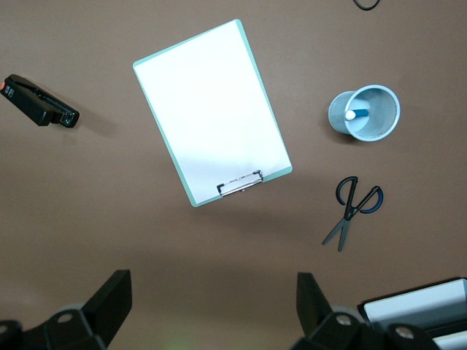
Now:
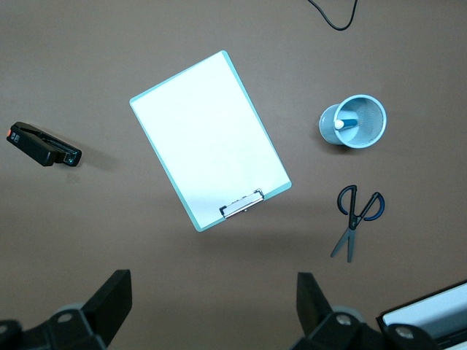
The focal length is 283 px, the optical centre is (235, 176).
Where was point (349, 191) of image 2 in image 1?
[349, 182]
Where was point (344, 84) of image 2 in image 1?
[360, 70]
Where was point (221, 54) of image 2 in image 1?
[235, 23]
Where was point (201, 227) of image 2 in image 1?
[197, 202]
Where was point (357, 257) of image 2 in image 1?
[348, 247]
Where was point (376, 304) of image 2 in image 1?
[360, 292]
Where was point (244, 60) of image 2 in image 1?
[259, 32]
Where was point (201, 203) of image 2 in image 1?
[198, 178]
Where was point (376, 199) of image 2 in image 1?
[376, 193]
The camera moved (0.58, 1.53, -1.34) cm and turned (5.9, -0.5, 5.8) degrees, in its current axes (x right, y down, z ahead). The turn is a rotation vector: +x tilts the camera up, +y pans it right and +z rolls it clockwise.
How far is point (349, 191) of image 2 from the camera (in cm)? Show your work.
In image 1: (349, 182)
Lens distortion: small
Corrected for the turn = (349, 182) rotated by (-5.9, 0.5, -5.8) degrees = (354, 200)
Disparity in y = 200 - 191 = 9 px, too small to triangulate
Depth by eye ≈ 58.2 cm
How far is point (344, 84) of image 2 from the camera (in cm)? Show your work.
In image 1: (360, 70)
Lens distortion: small
Corrected for the turn = (360, 70) rotated by (-5.9, 0.5, -5.8) degrees = (349, 90)
Disparity in y = 90 - 84 = 6 px, too small to triangulate
Depth by eye ≈ 56.3 cm
